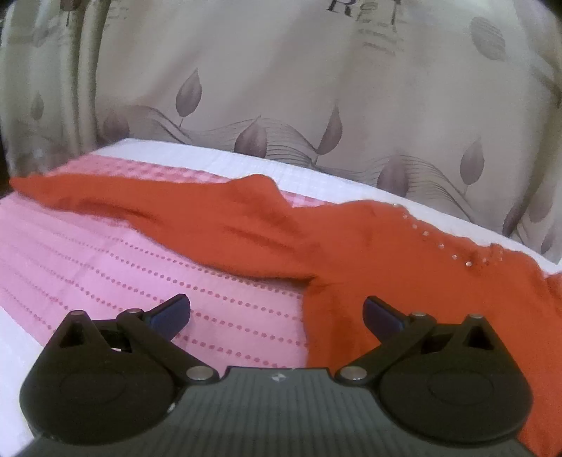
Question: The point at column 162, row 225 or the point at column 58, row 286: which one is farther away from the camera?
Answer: point at column 162, row 225

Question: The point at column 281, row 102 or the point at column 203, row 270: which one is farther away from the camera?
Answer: point at column 281, row 102

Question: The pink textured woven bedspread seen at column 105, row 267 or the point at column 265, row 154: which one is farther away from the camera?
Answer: point at column 265, row 154

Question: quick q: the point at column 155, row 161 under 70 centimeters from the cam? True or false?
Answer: True.

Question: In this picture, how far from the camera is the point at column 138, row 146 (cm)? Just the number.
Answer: 39.9

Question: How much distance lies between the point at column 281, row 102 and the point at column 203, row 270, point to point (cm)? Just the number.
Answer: 29.7

